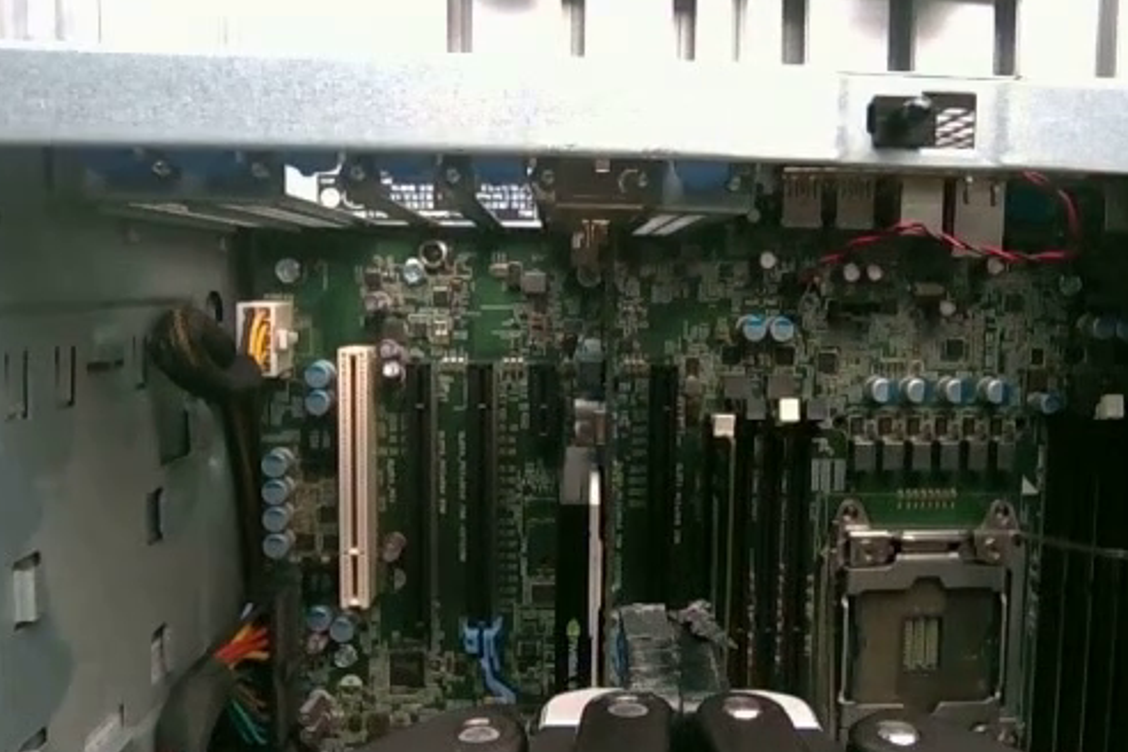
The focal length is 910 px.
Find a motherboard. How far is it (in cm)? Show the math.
Position in the image: (778, 427)
Edge pixels: (265, 494), (1041, 462)
Size in the image = √((1041 - 265)² + (494 - 462)²) = 777 px
Actual size ≈ 27.0 cm
Depth = focal length × actual size / size in the image = 910 × 27.0 / 777 = 31.6 cm
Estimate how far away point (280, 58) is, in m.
0.150
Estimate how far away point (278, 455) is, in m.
0.297
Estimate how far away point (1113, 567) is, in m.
0.327
